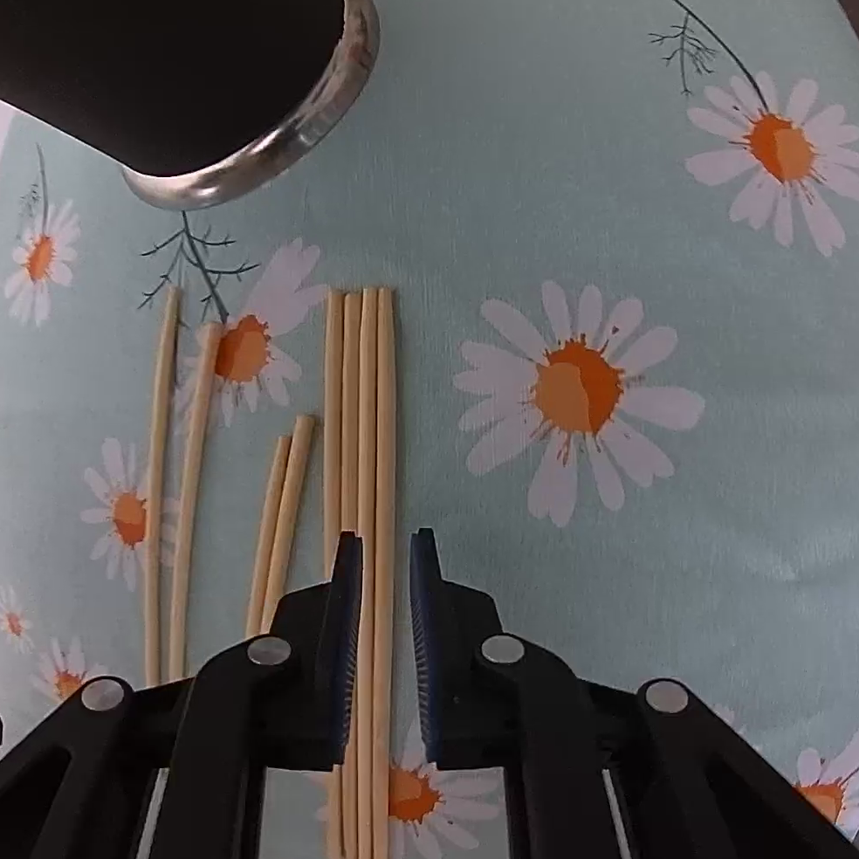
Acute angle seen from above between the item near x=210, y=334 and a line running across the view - 80 deg
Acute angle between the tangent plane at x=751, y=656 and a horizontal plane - 0 deg
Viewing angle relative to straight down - 15 deg
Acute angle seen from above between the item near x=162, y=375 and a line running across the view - 85 deg
